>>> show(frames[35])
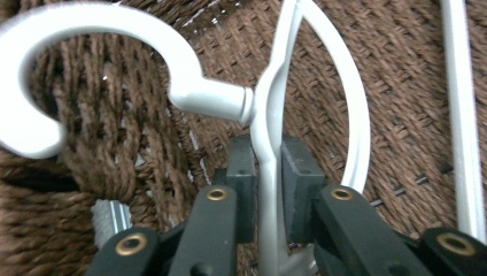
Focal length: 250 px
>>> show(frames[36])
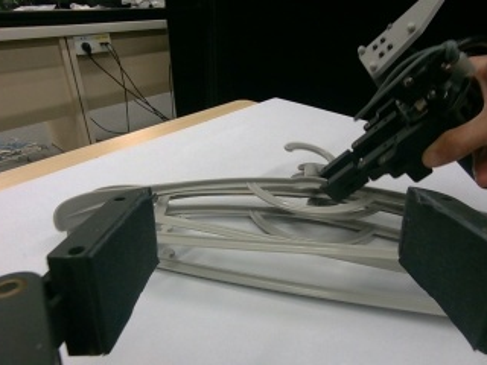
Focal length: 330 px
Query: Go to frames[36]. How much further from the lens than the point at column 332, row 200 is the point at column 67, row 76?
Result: 1.206 metres
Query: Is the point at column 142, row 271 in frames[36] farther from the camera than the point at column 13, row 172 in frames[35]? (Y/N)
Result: Y
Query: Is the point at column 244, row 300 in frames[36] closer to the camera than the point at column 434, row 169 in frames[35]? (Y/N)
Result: N
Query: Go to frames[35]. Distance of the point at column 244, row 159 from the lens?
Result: 0.086 metres
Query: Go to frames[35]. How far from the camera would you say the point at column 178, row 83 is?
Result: 0.073 metres
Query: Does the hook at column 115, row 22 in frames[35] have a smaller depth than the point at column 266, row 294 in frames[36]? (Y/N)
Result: Y
